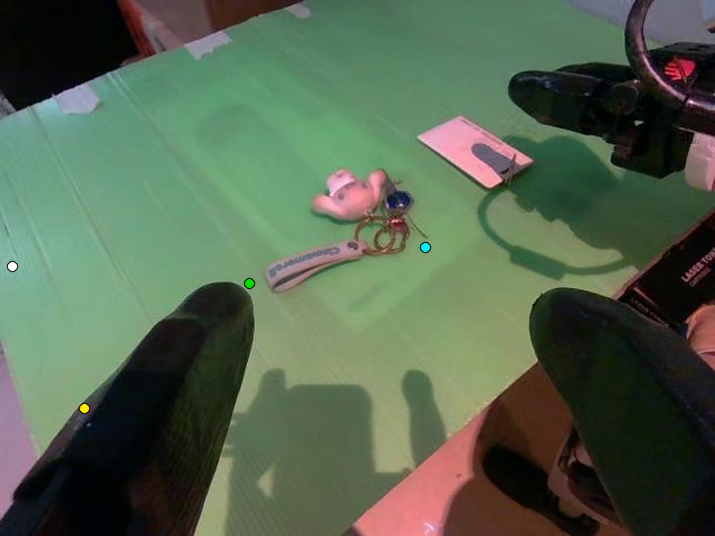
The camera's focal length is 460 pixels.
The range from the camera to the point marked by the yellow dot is 0.061 m.
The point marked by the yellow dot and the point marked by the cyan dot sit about 0.264 m from each other.
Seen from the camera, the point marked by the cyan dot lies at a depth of 0.310 m.
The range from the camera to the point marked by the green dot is 0.297 m.
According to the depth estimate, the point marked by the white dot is 0.309 m from the camera.
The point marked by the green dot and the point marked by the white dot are 0.168 m apart.
